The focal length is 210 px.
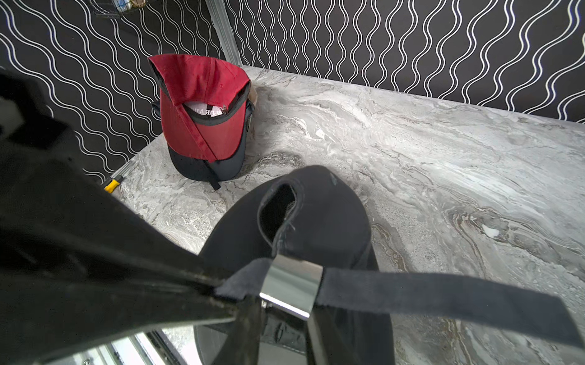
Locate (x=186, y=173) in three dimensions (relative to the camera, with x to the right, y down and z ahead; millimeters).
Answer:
(-245, -19, 468)

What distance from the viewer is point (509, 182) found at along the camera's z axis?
0.395m

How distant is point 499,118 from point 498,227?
271 millimetres

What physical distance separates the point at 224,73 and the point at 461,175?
1.784 ft

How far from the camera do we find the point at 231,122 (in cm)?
45.1

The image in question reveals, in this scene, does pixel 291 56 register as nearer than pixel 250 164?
No

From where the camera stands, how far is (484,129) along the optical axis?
472 mm

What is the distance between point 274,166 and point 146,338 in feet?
1.208

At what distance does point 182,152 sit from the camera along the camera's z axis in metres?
0.441

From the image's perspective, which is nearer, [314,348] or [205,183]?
[314,348]

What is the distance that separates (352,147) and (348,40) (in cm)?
30.1

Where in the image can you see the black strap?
(447, 302)

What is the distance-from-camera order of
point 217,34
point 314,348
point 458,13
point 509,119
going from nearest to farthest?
point 314,348
point 458,13
point 509,119
point 217,34

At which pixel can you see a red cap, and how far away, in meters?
[201,117], 0.456 meters

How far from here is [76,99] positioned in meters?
0.502

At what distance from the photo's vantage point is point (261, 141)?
55.0 centimetres

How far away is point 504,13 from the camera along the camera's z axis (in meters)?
0.411

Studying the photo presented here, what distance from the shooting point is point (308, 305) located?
72 millimetres

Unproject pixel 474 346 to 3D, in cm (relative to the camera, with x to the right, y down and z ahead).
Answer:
(22.9, 19.3, 27.6)
